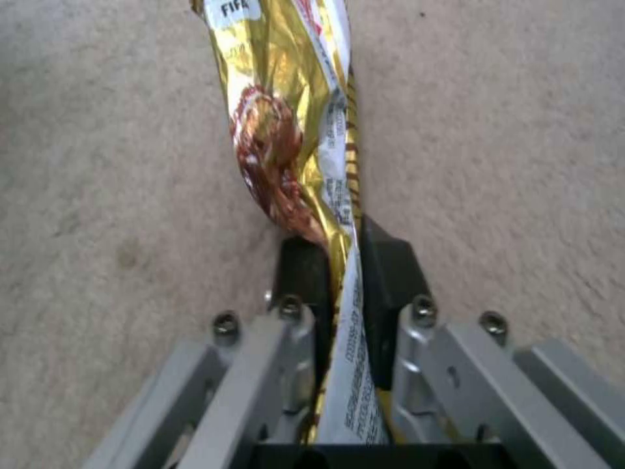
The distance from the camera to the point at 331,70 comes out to 11.7 cm.
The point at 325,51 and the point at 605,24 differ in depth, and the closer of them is the point at 325,51.
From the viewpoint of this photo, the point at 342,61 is 12.1 cm away.
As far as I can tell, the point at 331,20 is 12.1 cm from the camera.
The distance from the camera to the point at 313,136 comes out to 11.4 cm.
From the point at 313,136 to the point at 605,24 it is 18.8 cm.
